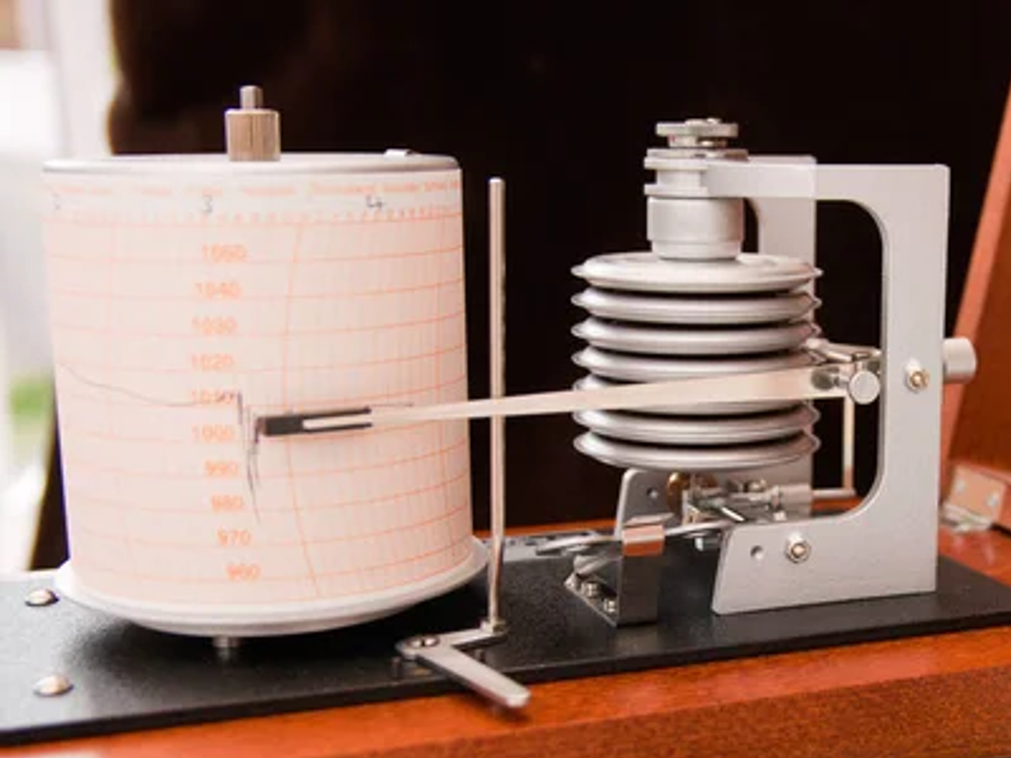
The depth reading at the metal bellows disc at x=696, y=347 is 549 mm.
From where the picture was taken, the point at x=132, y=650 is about 529 mm away.
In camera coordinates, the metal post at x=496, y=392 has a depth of 531 mm.
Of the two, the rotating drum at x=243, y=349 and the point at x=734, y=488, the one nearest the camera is the rotating drum at x=243, y=349.
